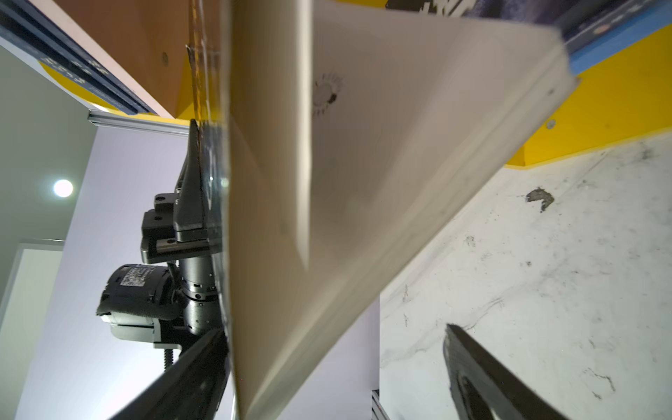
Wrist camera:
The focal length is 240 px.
[INFO] farther of the spot at x=593, y=341 and the spot at x=105, y=234: the spot at x=105, y=234
[INFO] depth to the spot at x=595, y=94: 22.0 centimetres
[INFO] farthest of the spot at x=175, y=84 and the spot at x=51, y=158: the spot at x=51, y=158
[INFO] camera-to-spot at x=480, y=379 distance: 7.1 centimetres
[INFO] range to the spot at x=108, y=264: 67.4 centimetres
